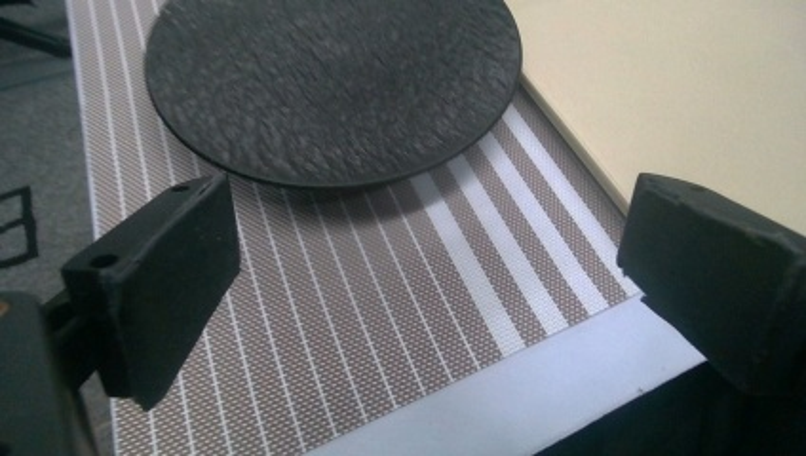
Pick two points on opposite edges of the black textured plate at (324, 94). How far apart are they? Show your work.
Real span ≈ 18.6 cm
Opposite edges: (151, 94), (512, 94)
Span in pixels = 512 − 151 = 361 px
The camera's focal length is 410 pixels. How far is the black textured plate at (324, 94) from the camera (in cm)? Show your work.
Distance = focal length × real span / span in pixels = 410 × 18.6 / 361 = 21.1 cm
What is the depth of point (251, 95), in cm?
22.5
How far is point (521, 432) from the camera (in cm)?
16.5
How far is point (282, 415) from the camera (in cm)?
16.3
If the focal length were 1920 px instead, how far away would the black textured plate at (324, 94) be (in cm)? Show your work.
Distance = focal length × real span / span in pixels = 1920 × 18.6 / 361 = 98.9 cm
